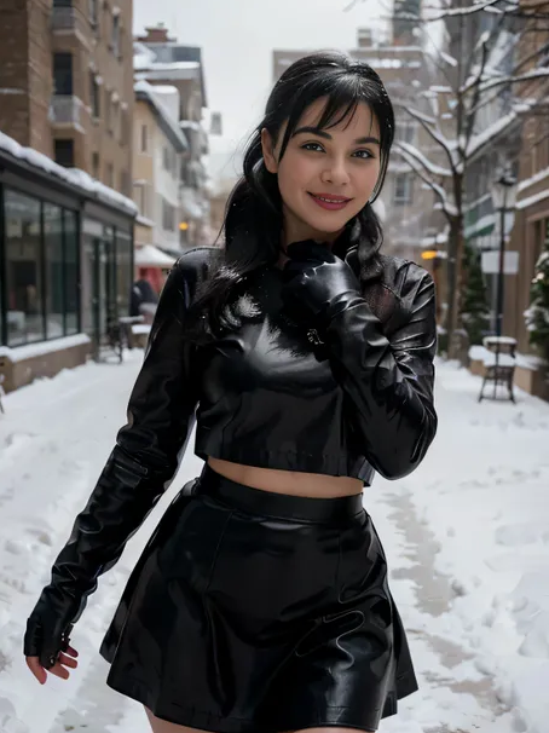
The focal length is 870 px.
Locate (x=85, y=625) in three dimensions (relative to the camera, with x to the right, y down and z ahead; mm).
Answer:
(-951, 1303, 4360)

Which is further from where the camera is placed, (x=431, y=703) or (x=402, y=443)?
(x=431, y=703)

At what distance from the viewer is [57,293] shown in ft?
47.9

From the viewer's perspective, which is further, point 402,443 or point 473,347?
point 473,347

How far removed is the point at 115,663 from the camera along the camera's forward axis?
1728 millimetres

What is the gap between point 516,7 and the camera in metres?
6.50

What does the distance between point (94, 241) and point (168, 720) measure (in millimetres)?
17492

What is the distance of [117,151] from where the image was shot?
19.0 metres

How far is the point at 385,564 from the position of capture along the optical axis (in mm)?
1737

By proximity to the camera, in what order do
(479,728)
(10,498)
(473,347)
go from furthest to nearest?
(473,347) > (10,498) > (479,728)

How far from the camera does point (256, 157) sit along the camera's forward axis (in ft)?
6.28

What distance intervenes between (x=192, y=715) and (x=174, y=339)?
2.39 ft

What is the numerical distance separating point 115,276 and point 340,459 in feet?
66.1

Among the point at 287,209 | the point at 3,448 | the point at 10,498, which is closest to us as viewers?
the point at 287,209

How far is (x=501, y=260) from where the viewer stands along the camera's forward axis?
13595mm

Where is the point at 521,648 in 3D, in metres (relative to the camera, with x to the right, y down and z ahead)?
(1.19, 1.36, 4.18)

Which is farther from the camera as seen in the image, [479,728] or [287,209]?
[479,728]

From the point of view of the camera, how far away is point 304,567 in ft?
5.23

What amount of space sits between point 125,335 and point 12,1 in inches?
613

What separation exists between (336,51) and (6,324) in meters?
9.70

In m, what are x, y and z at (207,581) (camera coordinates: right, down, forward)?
(-0.13, 0.40, 1.62)

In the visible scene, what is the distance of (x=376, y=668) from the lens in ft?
5.15

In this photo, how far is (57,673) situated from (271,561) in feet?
2.00
